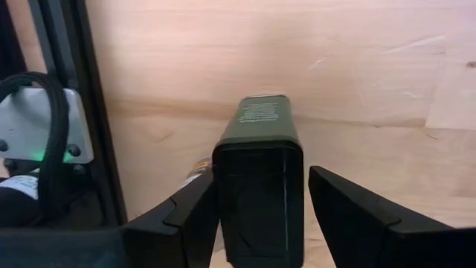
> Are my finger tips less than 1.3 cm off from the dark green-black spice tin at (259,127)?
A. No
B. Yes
A. No
